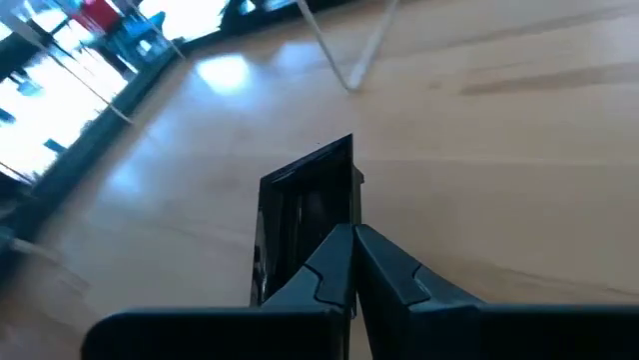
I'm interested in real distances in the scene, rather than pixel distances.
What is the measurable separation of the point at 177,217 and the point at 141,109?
26.1 cm

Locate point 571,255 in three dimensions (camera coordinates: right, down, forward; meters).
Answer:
(0.083, 0.025, 0.109)

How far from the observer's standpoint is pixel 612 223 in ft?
0.36

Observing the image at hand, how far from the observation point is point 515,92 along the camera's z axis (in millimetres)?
159

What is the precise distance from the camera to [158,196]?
27.0 centimetres

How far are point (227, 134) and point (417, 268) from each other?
23.3cm

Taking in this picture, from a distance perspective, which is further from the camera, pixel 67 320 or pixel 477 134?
pixel 67 320

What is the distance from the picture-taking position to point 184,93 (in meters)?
0.39

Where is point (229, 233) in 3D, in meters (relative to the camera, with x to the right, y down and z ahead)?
(-0.060, 0.032, 0.200)

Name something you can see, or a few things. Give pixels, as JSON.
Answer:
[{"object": "glossy black square mini plate", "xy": [311, 204]}]

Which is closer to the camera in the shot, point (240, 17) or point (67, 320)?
point (67, 320)

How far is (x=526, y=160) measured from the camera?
136 millimetres

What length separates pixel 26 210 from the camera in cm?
34.8

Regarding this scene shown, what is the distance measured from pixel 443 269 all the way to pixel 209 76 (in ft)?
1.14

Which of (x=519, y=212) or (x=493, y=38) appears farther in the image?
(x=493, y=38)

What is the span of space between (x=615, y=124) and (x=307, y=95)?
0.18 m

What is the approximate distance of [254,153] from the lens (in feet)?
0.78

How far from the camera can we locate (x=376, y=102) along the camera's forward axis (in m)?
0.21
